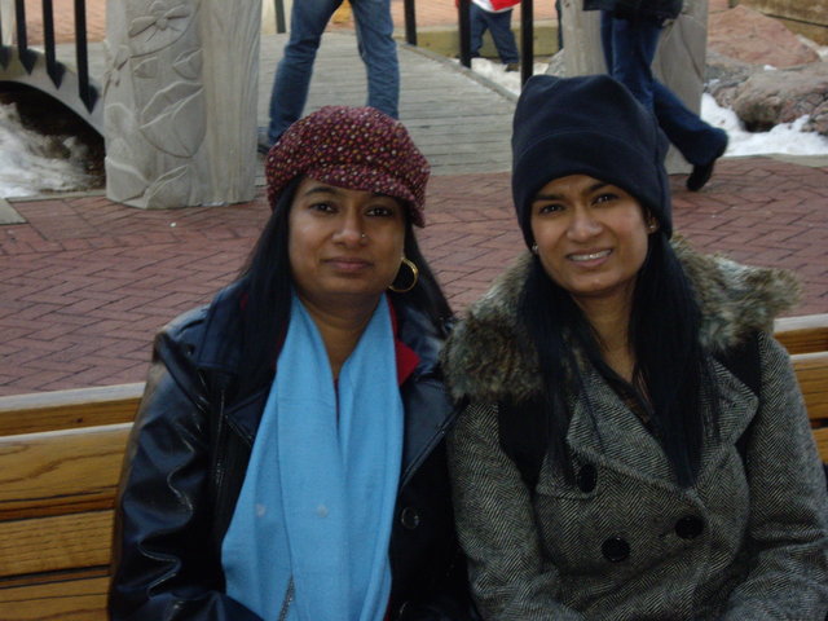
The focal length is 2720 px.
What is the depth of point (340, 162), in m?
2.98
